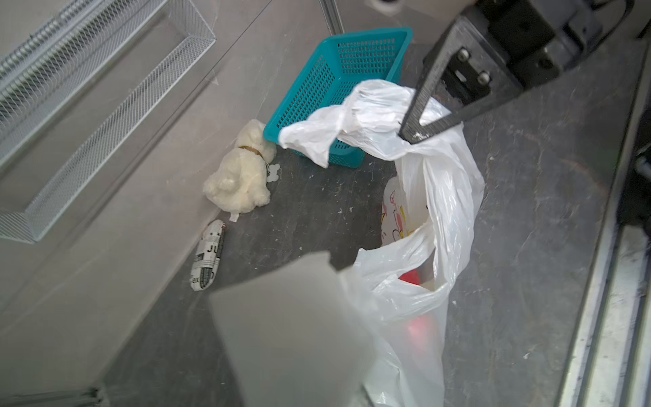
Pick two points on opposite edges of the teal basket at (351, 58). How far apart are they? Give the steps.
True span ≈ 33.9 cm
Edges: (282, 101), (412, 35)
Span in the image = √((412 − 282)² + (101 − 35)²) = 146 px
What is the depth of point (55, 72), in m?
0.36
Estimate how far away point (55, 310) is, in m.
0.47
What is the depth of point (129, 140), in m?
0.48
